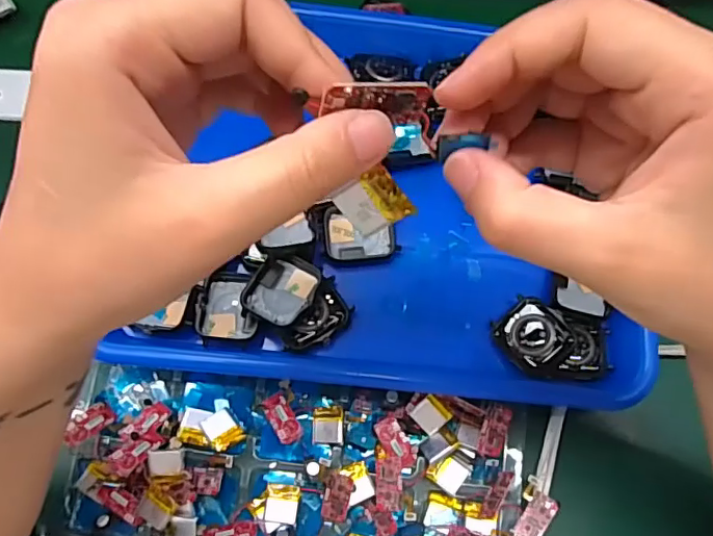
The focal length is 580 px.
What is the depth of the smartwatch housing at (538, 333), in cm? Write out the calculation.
Edges: (506, 312), (564, 362)
True size ≈ 4.3 cm
Apparent size = √((564 − 506)² + (362 − 312)²) = 77 px
Depth = focal length × true size ÷ apparent size = 580 × 4.3 ÷ 77 = 32.4 cm
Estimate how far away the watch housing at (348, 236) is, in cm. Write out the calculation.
Edges: (322, 225), (395, 251)
True size ≈ 4.7 cm
Apparent size = √((395 − 322)² + (251 − 225)²) = 77 px
Depth = focal length × true size ÷ apparent size = 580 × 4.7 ÷ 77 = 35.4 cm
